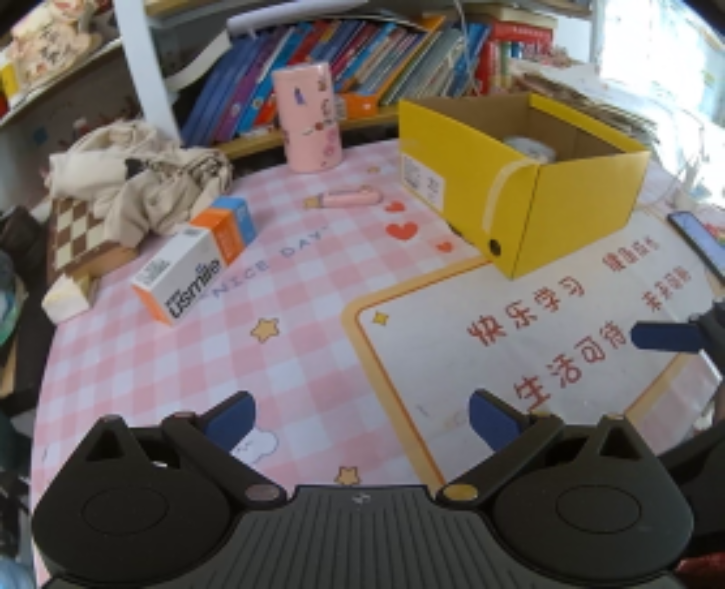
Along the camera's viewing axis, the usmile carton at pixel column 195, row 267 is 298 mm out.
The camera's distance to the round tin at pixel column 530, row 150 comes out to 431 mm.
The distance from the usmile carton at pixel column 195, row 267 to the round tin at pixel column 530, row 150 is 486 mm.
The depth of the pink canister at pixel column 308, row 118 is 404 mm.
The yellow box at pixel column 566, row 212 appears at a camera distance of 254 mm.
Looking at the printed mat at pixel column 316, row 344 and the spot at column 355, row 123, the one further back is the spot at column 355, row 123.
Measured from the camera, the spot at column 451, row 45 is 513 mm away.
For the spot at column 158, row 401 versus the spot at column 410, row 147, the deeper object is the spot at column 410, row 147.
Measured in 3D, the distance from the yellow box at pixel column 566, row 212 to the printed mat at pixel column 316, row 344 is 247 mm.
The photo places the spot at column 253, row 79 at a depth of 457 mm.
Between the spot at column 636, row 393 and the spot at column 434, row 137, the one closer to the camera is the spot at column 636, row 393.
